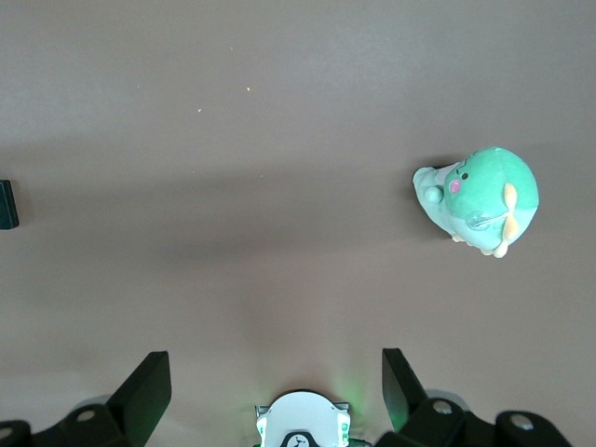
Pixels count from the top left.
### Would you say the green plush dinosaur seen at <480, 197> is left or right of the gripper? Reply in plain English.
To grasp the green plush dinosaur seen at <480, 197>, the jaws have to slide right.

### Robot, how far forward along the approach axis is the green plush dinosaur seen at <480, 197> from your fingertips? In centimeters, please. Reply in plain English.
In the gripper's forward direction, the gap from the tips to the green plush dinosaur seen at <480, 197> measures 25.2 cm.

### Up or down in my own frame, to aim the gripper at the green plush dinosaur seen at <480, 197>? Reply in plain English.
To aim directly at the green plush dinosaur seen at <480, 197>, the end effector must shift, in its own frame, up.

